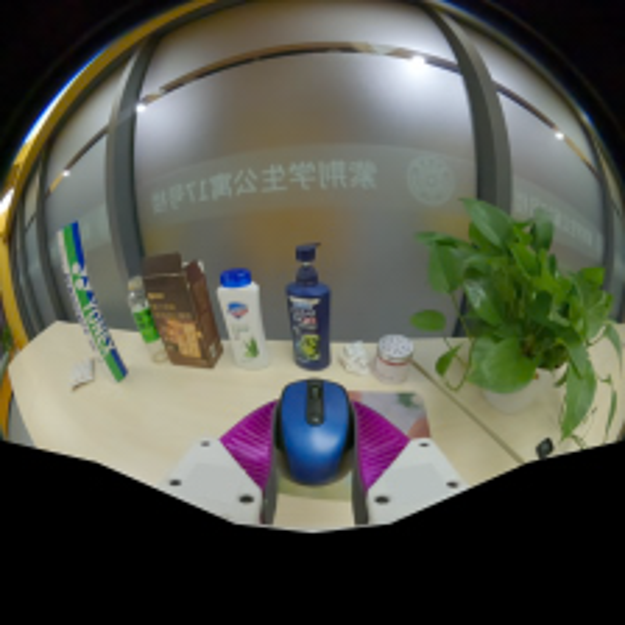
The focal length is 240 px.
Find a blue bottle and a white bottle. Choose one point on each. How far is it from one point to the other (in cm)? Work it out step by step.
Blue bottle: at (308, 297), depth ≈ 40.3 cm
White bottle: at (238, 297), depth ≈ 41.1 cm
Gap across the image ≈ 12.1 cm
Depth gap = 41.1 - 40.3 = 0.8 cm
Total distance = √(gap across the image² + depth gap²) = √(12.1² + 0.8²) = 12.1 cm
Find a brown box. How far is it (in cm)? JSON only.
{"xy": [179, 297], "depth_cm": 40.6}
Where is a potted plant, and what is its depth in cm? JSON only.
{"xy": [506, 308], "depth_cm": 25.0}
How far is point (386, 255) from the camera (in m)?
0.551
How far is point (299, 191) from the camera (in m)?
0.498
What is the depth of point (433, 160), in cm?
41.8
